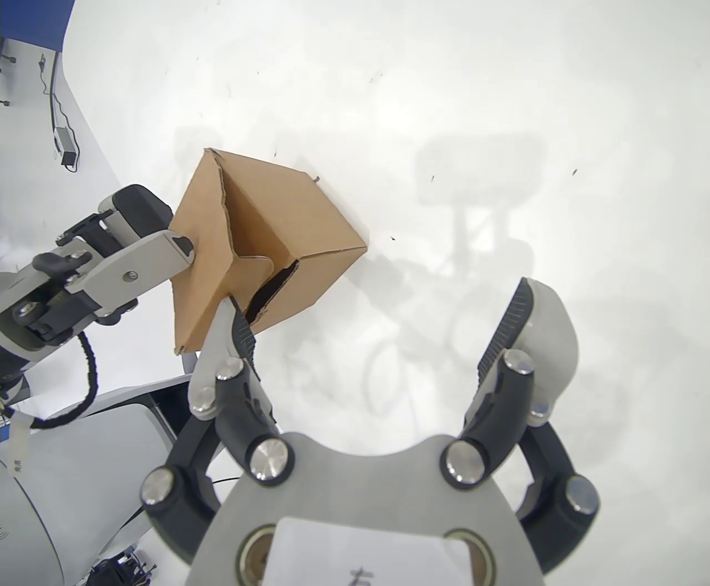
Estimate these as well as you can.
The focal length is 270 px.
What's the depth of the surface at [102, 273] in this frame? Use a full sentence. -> The surface at [102, 273] has a depth from the camera of 10.7 centimeters.
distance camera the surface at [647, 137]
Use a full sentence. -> From where the picture was taken, the surface at [647, 137] is about 12.2 centimeters away.
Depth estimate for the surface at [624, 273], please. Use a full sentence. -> Relative to the camera, the surface at [624, 273] sits at a depth of 13.8 centimeters.
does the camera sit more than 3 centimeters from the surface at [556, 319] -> Yep
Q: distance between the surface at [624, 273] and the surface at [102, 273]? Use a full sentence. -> The straight-line distance between the surface at [624, 273] and the surface at [102, 273] is 25.6 centimeters.
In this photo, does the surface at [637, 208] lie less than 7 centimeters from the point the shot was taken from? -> Nope
